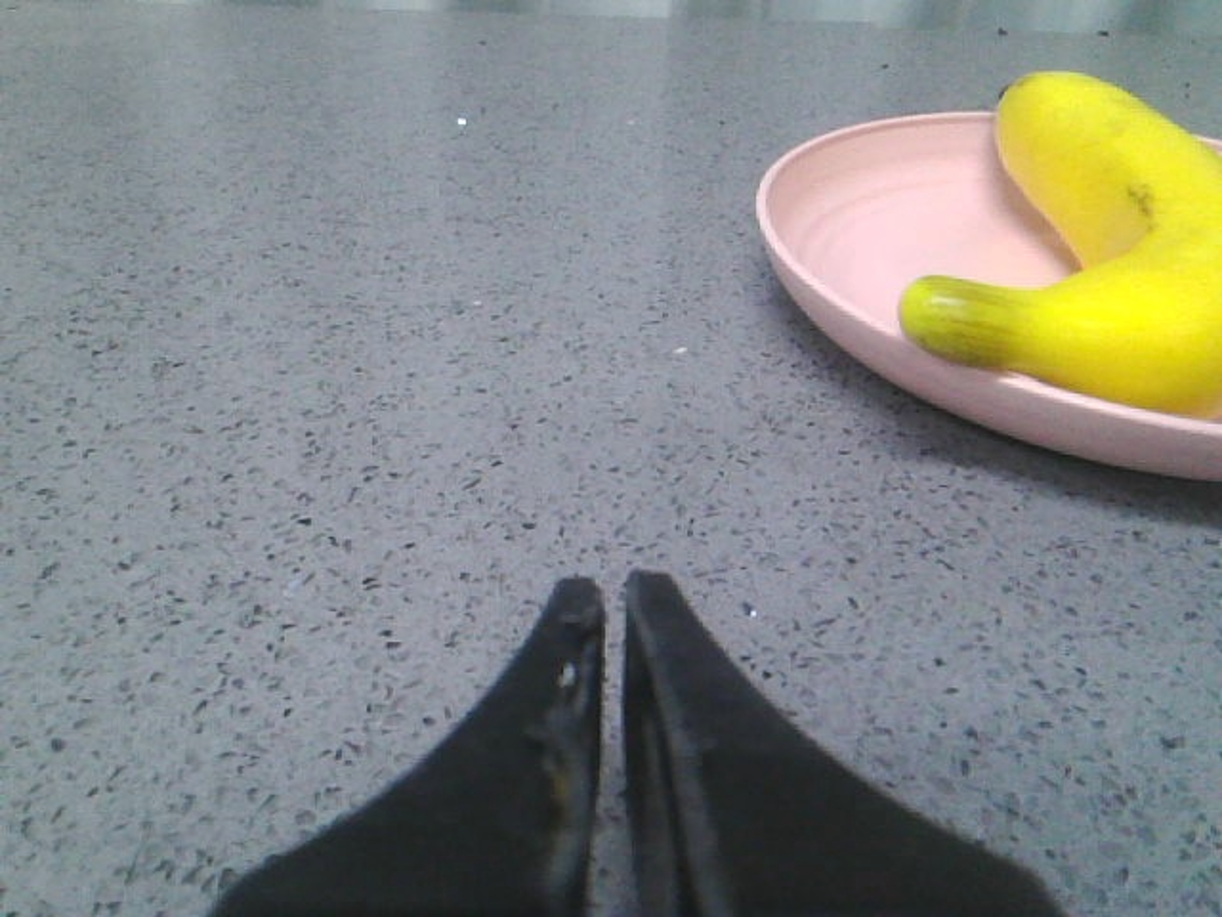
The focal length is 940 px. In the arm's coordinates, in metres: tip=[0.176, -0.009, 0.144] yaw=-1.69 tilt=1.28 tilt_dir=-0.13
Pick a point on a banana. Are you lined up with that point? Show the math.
Banana: pixel (1127, 333)
Spot straight below the gripper: (587, 848)
Error right in the image ≈ 0.105 m
Error up in the image ≈ 0.091 m
Image right, in the arm's axes = (cos(yaw), sin(yaw)) = (cos(-1.69), sin(-1.69)) = (-0.119, -0.993)
Image up, in the arm's axes = (-sin(yaw), cos(yaw)) = (0.993, -0.119)
Move = error right × image right + error up × image up = 0.105 × (-0.119, -0.993) + 0.091 × (0.993, -0.119) = (0.078, -0.115) m
Target = tip + move = (0.176, -0.009) + (0.078, -0.115) = (0.254, -0.124) m
Length of the move = √(0.078² + (-0.115)²) = 0.139 m
Lined up (within 0.02 m)? 0.139 ≥ 0.02, so no
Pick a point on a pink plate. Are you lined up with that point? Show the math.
Pink plate: pixel (875, 205)
Spot straight below the gripper: (587, 848)
Error right in the image ≈ 0.094 m
Error up in the image ≈ 0.227 m
Image right, in the arm's axes = (cos(yaw), sin(yaw)) = (cos(-1.69), sin(-1.69)) = (-0.119, -0.993)
Image up, in the arm's axes = (-sin(yaw), cos(yaw)) = (0.993, -0.119)
Move = error right × image right + error up × image up = 0.094 × (-0.119, -0.993) + 0.227 × (0.993, -0.119) = (0.214, -0.120) m
Target = tip + move = (0.176, -0.009) + (0.214, -0.120) = (0.390, -0.129) m
Length of the move = √(0.214² + (-0.120)²) = 0.245 m
Lined up (within 0.02 m)? 0.245 ≥ 0.02, so no
